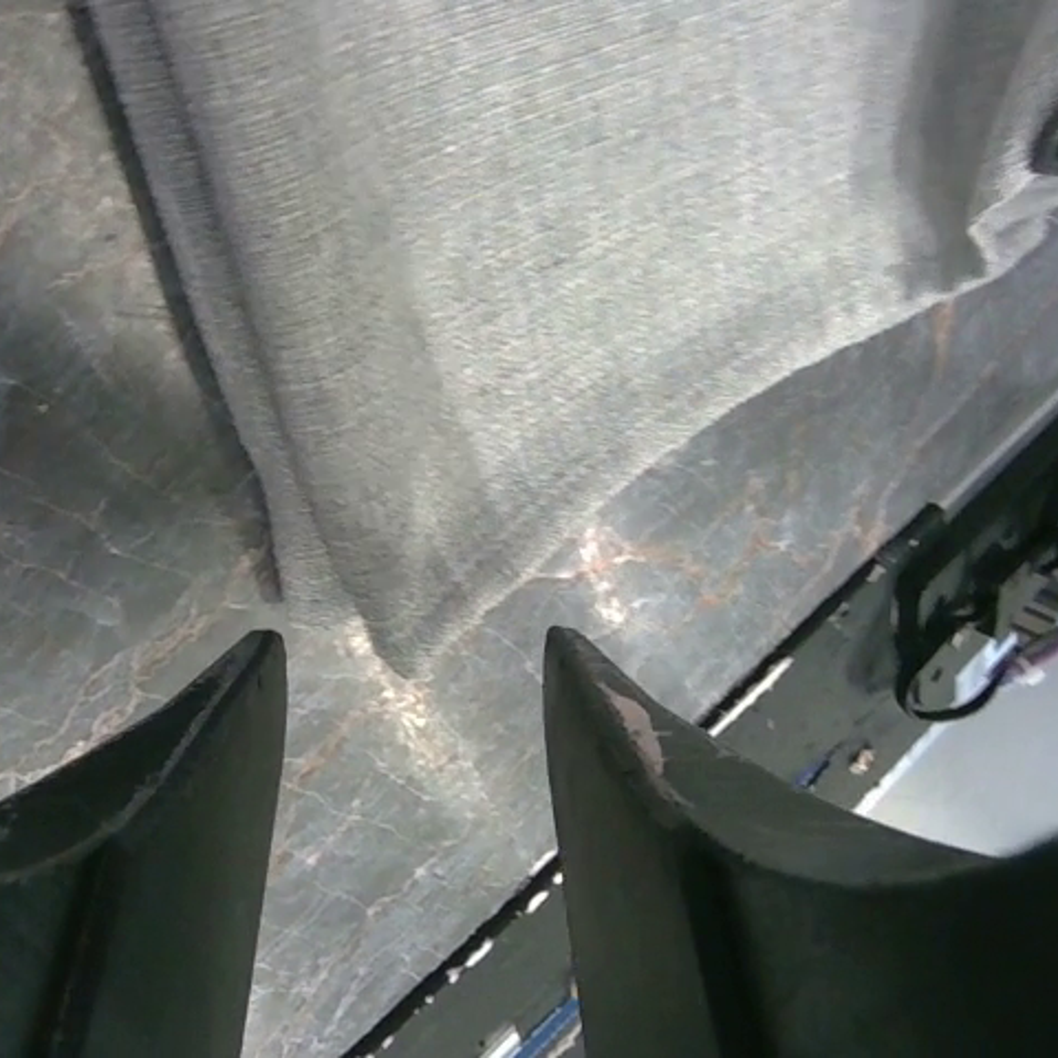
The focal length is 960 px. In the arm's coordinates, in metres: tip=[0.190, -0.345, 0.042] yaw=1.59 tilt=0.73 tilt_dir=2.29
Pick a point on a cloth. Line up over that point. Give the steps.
Cloth: at (541, 214)
Where the gripper would land: (317, 577)
Error right in the image: about 0.045 m
Error up in the image: about 0.060 m
Image right, in the arm's axes = (cos(yaw), sin(yaw)) = (cos(1.59), sin(1.59)) = (-0.019, 1.000)
Image up, in the arm's axes = (-sin(yaw), cos(yaw)) = (-1.000, -0.019)
Move = error right * image right + error up * image up = 0.045 * (-0.019, 1.000) + 0.060 * (-1.000, -0.019) = (-0.061, 0.044) m
Target = tip + move = (0.190, -0.345) + (-0.061, 0.044) = (0.129, -0.301) m
Length of the move = sqrt((-0.061)^2 + 0.044^2) = 0.075 m
Already lined up (within 0.02 m)? 0.075 >= 0.02, so no
